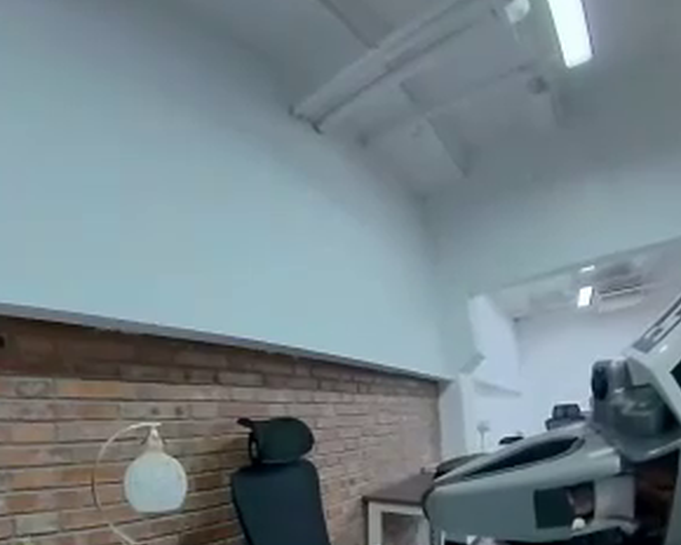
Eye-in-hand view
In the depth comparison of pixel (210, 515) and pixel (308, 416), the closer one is pixel (210, 515).
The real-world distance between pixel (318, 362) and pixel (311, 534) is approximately 80.8 cm.
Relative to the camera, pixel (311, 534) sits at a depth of 97.0 cm.
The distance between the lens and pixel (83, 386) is 71.6 cm.
